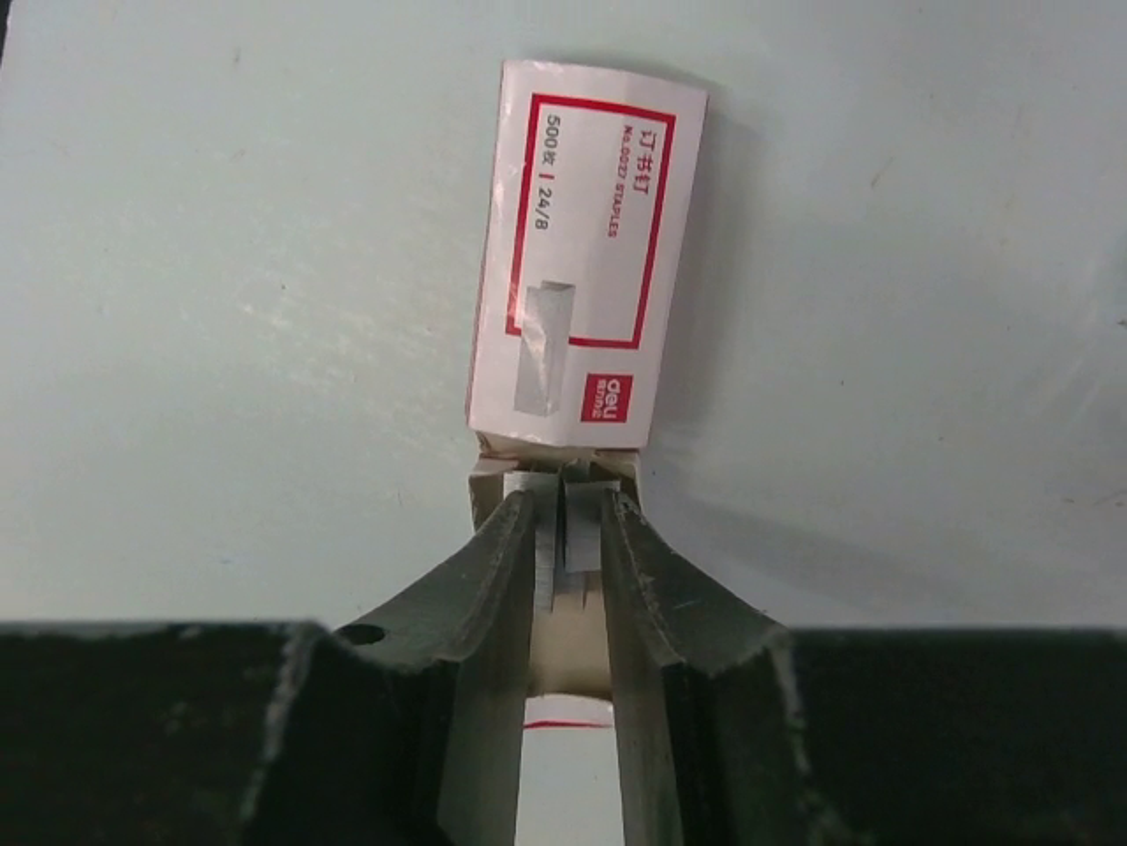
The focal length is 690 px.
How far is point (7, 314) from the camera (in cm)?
15.2
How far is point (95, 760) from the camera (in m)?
0.031
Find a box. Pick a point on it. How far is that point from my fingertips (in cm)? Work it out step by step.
Where the fingertips would meet: at (566, 505), depth ≈ 14.9 cm
Box: at (596, 145), depth ≈ 12.0 cm
Ahead = object depth - fingertip depth = 12.0 - 14.9 = -2.9 cm
Right of the fingertips ≈ 0.5 cm
Down from the fingertips ≈ -6.6 cm
Total distance = √(ahead² + right² + down²) = √((-2.9)² + 0.5² + (-6.6)²) = 7.2 cm
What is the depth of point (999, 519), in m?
0.161
